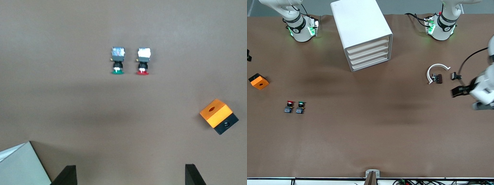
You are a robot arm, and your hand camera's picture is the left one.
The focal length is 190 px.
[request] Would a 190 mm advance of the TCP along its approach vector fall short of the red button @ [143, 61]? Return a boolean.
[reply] true
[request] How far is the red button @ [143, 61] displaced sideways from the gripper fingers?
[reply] 15 mm right, more or less.
